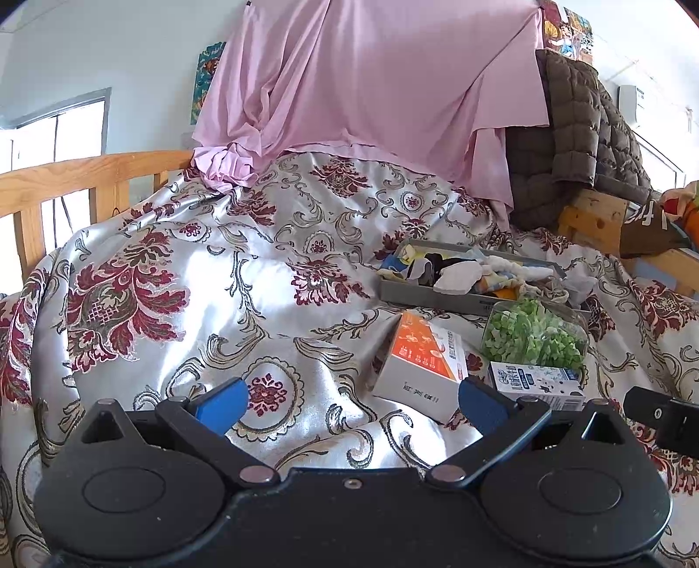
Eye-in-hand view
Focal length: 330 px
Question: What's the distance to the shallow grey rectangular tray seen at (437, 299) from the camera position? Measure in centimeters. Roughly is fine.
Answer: It's roughly 48 cm from the lens.

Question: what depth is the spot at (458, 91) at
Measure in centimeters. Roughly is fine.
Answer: Roughly 101 cm from the viewpoint.

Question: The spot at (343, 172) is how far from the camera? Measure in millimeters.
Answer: About 822 mm from the camera.

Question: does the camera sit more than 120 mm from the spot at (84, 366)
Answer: Yes

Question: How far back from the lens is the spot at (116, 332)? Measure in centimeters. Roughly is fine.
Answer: It's 22 cm away.

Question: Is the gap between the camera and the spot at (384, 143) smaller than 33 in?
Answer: No

